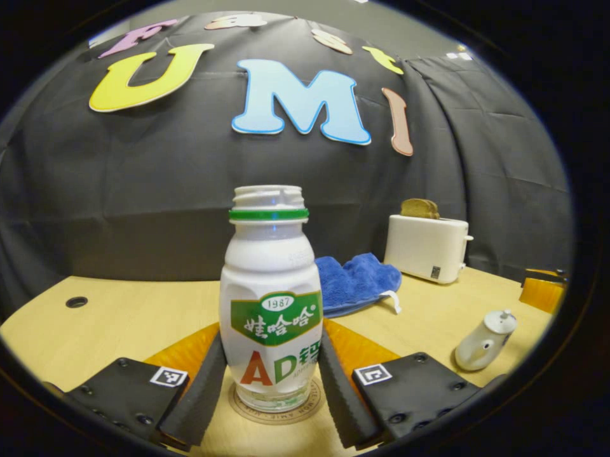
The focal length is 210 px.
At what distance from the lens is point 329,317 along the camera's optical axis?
29.5 cm

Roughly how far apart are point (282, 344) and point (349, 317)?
25.6 centimetres

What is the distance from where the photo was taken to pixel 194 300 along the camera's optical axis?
31.2cm

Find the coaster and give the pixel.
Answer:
(277, 411)

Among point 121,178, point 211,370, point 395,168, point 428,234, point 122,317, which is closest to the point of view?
point 211,370

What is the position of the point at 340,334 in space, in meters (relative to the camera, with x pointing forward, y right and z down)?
(0.109, 0.025, 0.073)

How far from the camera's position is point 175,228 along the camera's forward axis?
351 mm

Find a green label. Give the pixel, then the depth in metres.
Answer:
[271, 311], 0.078 metres

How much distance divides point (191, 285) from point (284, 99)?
0.561m

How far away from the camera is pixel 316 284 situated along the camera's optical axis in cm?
9.7

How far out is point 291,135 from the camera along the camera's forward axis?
44.2 centimetres

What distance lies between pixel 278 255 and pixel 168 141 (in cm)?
42.7

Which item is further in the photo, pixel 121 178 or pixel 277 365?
pixel 121 178

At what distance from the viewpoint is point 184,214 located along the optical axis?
1.169 feet

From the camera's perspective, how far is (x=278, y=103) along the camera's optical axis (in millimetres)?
420

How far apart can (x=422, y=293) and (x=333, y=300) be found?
235mm

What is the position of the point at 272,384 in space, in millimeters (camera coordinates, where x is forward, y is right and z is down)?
(85, -13, 105)

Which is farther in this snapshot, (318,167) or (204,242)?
(318,167)

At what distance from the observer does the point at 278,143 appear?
0.430 meters
